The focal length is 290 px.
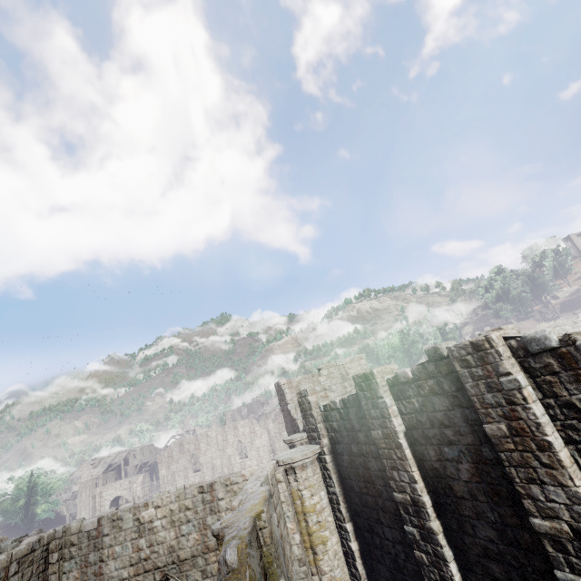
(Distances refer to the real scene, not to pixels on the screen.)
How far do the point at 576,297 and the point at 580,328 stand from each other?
9853cm

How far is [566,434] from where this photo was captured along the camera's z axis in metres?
6.30

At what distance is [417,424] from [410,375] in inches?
62.9

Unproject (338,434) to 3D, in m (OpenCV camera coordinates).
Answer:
(2.15, 6.50, 13.12)

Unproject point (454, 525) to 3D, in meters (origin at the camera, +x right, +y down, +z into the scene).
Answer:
(4.85, 6.94, 8.59)

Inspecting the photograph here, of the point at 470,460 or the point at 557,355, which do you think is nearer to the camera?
the point at 557,355

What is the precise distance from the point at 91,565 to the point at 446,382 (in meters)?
15.6

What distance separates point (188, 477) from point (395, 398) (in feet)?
168

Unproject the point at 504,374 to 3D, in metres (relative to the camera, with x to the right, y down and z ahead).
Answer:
(5.09, 2.00, 6.91)

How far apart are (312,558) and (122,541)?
7.87 m

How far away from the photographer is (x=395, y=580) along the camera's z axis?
10688 millimetres

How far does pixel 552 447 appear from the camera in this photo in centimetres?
621

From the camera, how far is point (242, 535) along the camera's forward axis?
6.61 meters

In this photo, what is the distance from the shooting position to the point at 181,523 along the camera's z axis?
12016 mm

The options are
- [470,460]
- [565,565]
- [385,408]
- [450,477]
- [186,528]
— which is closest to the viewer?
[565,565]

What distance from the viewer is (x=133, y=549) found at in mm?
11836

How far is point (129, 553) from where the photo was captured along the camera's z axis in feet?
38.7

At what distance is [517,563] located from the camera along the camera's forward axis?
724cm

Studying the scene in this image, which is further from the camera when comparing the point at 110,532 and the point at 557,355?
the point at 110,532

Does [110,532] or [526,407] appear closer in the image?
[526,407]

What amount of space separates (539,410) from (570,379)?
93cm

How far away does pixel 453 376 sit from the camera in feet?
27.5

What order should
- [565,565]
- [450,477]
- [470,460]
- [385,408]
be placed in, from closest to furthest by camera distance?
[565,565], [470,460], [450,477], [385,408]
